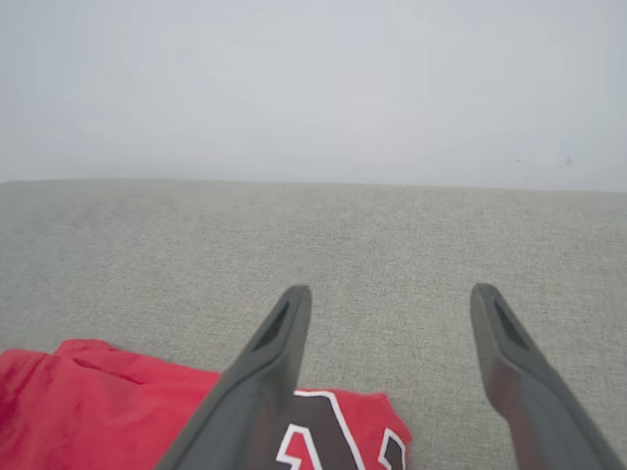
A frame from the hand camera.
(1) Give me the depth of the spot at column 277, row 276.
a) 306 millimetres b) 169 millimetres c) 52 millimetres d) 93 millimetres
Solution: a
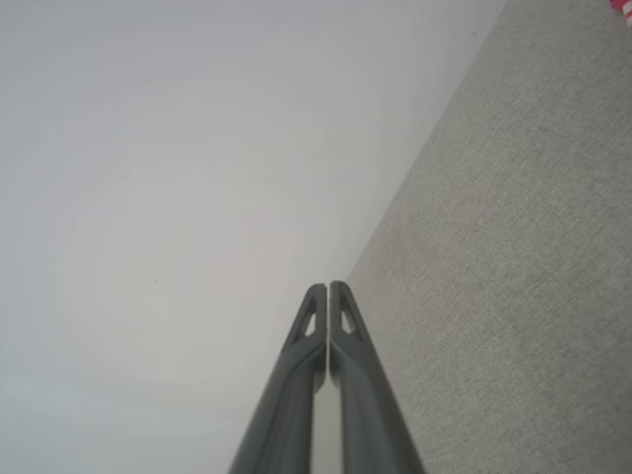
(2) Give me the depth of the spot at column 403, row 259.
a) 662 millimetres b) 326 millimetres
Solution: b
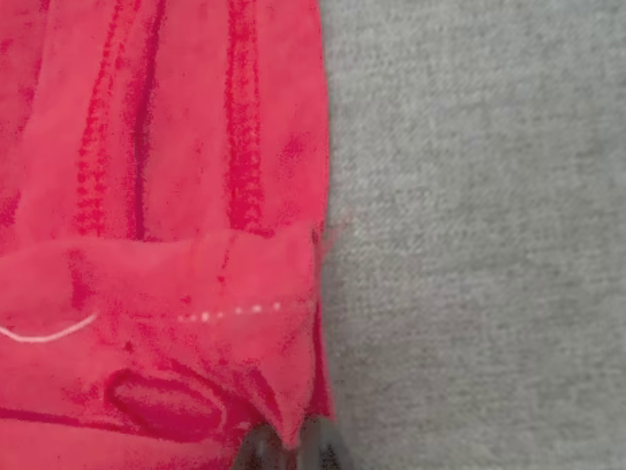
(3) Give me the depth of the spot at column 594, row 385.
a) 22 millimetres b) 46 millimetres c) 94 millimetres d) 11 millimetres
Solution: c
